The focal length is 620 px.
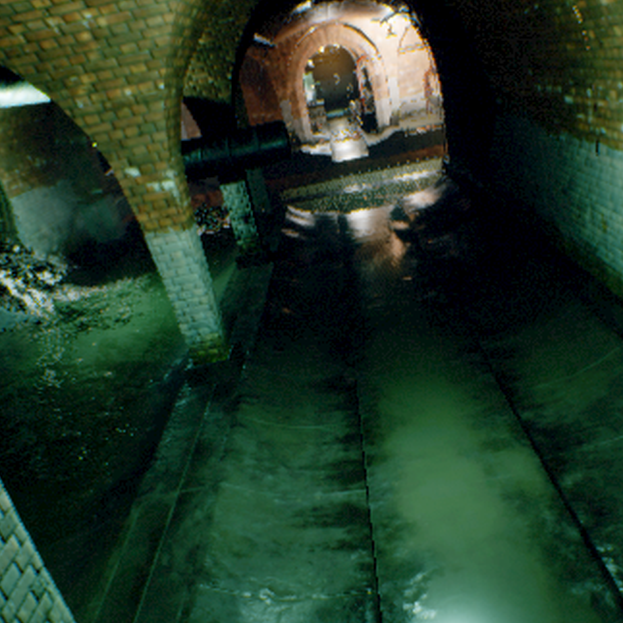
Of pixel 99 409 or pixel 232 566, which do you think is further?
pixel 99 409

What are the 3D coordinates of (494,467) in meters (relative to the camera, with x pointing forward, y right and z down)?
(5.58, 1.75, 1.49)

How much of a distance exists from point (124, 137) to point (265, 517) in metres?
4.00

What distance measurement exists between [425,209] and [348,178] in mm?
14708

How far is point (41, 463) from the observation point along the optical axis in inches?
301

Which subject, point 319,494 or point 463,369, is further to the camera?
point 463,369

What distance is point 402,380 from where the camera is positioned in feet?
25.0

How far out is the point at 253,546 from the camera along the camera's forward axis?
485 centimetres

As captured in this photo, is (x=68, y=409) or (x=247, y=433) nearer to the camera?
(x=247, y=433)

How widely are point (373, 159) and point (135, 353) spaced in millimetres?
20512

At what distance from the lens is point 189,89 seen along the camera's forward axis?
11135 millimetres

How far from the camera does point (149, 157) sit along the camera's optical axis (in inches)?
265

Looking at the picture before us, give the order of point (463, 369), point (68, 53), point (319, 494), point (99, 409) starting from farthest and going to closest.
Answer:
point (99, 409) → point (463, 369) → point (68, 53) → point (319, 494)

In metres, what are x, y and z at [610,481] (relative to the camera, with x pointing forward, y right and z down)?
(4.82, 2.51, 1.42)

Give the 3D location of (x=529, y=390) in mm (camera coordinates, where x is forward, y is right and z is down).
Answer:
(6476, 2376, 875)

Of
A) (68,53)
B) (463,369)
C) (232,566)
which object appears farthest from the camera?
(463,369)

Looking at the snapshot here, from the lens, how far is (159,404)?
26.0 feet

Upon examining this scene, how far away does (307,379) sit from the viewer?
25.7ft

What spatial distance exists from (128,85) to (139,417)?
3768mm

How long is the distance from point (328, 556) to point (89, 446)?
13.0ft

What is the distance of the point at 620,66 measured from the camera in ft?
19.5

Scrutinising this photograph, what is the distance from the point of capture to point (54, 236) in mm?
15239

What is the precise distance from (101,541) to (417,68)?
2839 cm
